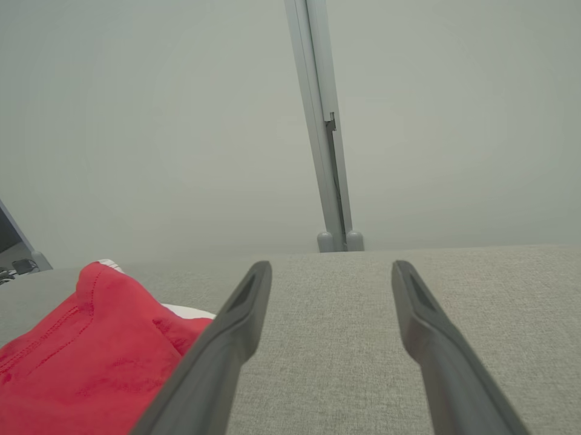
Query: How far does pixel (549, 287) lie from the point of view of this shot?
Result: Approximately 24 cm
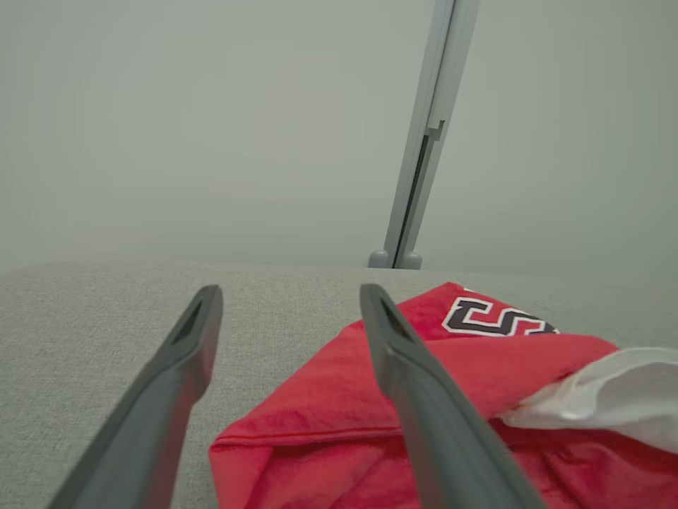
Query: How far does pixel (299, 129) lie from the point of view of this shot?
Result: Approximately 63 cm
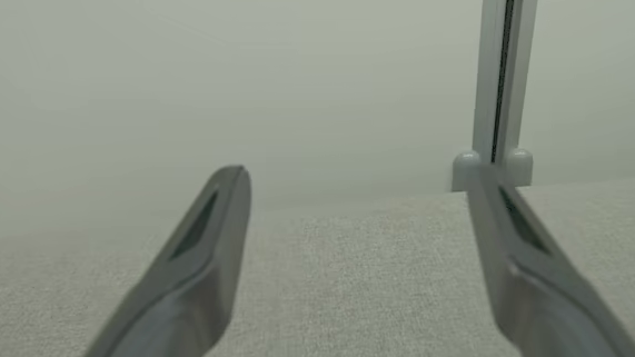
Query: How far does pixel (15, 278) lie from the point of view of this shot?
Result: Approximately 37 cm
